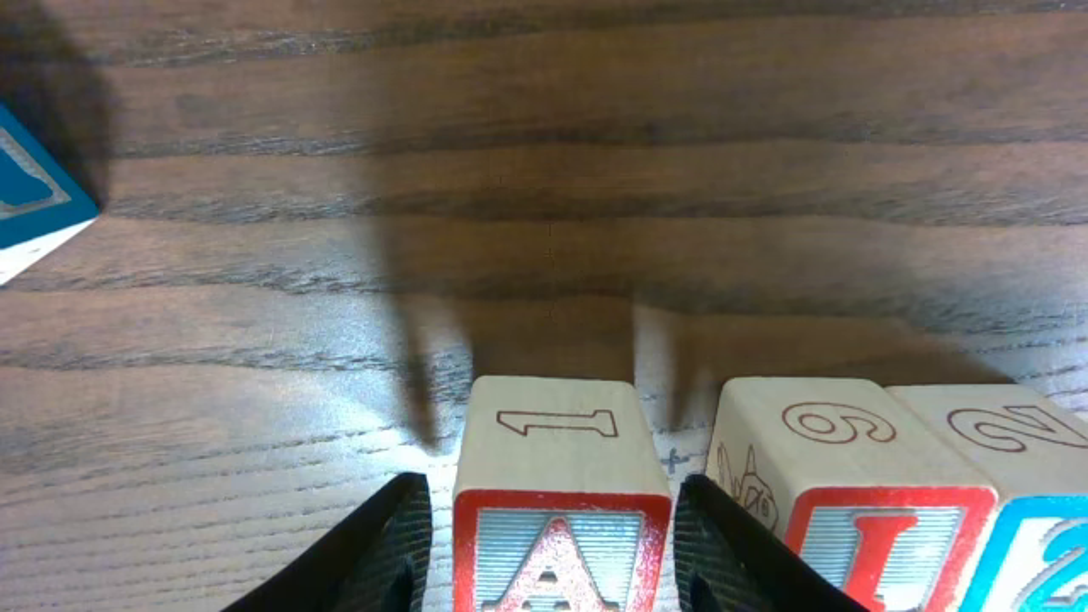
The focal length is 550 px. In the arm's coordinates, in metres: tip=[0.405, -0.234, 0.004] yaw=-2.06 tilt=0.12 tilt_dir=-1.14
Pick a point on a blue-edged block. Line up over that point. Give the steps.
Blue-edged block: at (46, 209)
Where the gripper would land: (542, 501)
Gap right in the picture: about -0.070 m
Gap up in the picture: about 0.050 m
Picture right, in the arm's axes = (cos(yaw), sin(yaw)) = (cos(-2.06), sin(-2.06)) = (-0.470, -0.883)
Picture up, in the arm's axes = (-sin(yaw), cos(yaw)) = (0.883, -0.470)
Move = gap right * picture right + gap up * picture up = -0.070 * (-0.470, -0.883) + 0.050 * (0.883, -0.470) = (0.077, 0.038) m
New position = tip + move = (0.405, -0.234) + (0.077, 0.038) = (0.482, -0.196) m
Length of the move = sqrt(0.077^2 + 0.038^2) = 0.086 m
Already lined up (within 0.02 m)? 0.086 >= 0.02, so no
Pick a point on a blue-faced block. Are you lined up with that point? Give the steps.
Blue-faced block: at (1017, 436)
Where the gripper would land: (542, 501)
Gap right in the picture: about 0.076 m
Gap up in the picture: about 0.014 m
Picture right, in the arm's axes = (cos(yaw), sin(yaw)) = (cos(-2.06), sin(-2.06)) = (-0.470, -0.883)
Picture up, in the arm's axes = (-sin(yaw), cos(yaw)) = (0.883, -0.470)
Move = gap right * picture right + gap up * picture up = 0.076 * (-0.470, -0.883) + 0.014 * (0.883, -0.470) = (-0.023, -0.074) m
New position = tip + move = (0.405, -0.234) + (-0.023, -0.074) = (0.382, -0.308) m
Length of the move = sqrt((-0.023)^2 + (-0.074)^2) = 0.077 m
Lined up (within 0.02 m)? 0.077 >= 0.02, so no
